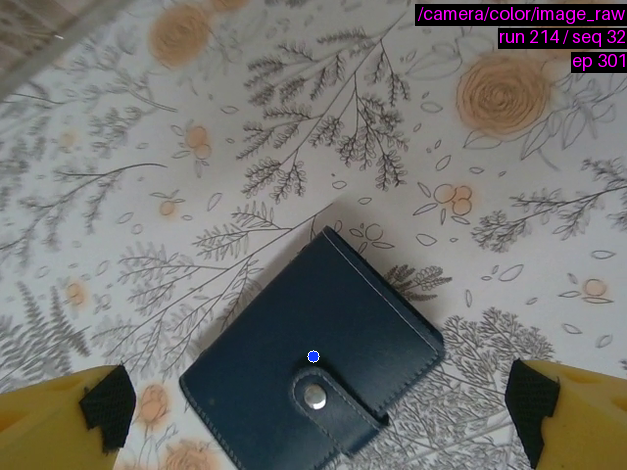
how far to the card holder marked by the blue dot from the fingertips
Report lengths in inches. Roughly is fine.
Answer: Roughly 3 in
